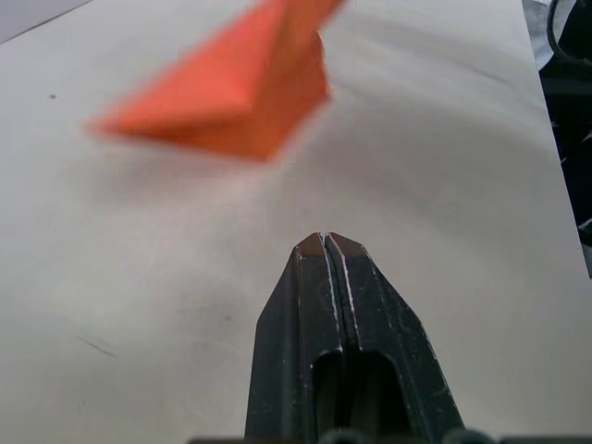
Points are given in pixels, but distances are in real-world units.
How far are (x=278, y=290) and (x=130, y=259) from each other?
111 millimetres

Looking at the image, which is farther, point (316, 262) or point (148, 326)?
point (148, 326)

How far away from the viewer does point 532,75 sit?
1.208 ft

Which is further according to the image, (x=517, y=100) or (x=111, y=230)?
(x=517, y=100)

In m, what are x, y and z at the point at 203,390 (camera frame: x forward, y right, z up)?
(0.131, -0.034, -0.062)

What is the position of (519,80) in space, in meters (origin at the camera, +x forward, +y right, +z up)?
(0.356, 0.221, 0.140)

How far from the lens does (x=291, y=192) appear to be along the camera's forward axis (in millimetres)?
202

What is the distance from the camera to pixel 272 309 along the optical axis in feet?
0.225

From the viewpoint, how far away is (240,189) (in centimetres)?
19.6

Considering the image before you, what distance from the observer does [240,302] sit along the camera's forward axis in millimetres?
156

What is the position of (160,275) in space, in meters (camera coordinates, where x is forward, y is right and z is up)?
(0.157, -0.059, -0.023)

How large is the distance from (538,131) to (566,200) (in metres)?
0.081

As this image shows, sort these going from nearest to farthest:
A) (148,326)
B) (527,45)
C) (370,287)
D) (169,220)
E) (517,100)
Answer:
(370,287)
(148,326)
(169,220)
(517,100)
(527,45)

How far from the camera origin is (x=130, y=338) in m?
0.138

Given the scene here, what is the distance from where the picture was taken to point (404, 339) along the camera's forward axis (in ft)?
0.202

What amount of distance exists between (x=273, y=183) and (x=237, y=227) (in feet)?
0.121

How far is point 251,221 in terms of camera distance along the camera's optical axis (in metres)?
0.184

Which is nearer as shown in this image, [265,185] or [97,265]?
[97,265]

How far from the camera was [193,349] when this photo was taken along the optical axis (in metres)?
0.140

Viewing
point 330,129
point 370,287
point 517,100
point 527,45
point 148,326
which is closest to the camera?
point 370,287

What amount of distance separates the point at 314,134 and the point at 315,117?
0.019 meters

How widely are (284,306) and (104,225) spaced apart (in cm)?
13.3

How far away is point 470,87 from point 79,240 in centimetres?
32.9
